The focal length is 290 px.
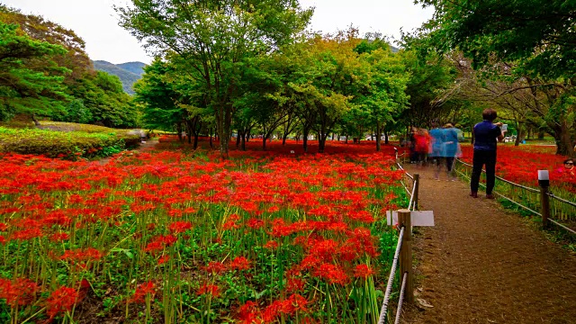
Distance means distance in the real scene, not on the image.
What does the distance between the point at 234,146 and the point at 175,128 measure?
49.9ft

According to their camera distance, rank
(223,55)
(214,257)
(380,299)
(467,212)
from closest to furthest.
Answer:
(380,299) < (214,257) < (467,212) < (223,55)

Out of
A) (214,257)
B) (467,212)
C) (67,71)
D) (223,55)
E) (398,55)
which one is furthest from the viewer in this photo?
(398,55)

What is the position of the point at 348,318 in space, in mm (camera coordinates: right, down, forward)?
(582, 1496, 2758)

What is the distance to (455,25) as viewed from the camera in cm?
476

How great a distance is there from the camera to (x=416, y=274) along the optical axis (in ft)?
11.8

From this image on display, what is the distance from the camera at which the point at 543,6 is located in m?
3.78

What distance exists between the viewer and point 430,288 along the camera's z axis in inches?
131

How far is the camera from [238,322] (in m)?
1.82

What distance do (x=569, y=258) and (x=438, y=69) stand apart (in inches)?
706

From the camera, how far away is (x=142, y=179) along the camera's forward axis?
660 cm

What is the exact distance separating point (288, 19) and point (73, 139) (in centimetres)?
994

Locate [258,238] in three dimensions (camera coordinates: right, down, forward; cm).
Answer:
(-44, 116, 433)

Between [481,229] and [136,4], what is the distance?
13.4 meters

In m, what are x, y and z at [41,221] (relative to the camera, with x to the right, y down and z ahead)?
(-2.25, 0.55, 2.64)

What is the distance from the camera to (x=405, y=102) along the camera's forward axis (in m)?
17.2

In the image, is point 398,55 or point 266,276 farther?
point 398,55

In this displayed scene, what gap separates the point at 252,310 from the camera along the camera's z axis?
6.07 ft

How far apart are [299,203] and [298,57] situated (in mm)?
10956

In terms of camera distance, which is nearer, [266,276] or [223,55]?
[266,276]

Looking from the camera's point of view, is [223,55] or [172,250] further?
[223,55]

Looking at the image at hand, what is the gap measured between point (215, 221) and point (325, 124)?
520 inches

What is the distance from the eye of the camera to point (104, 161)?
11555mm
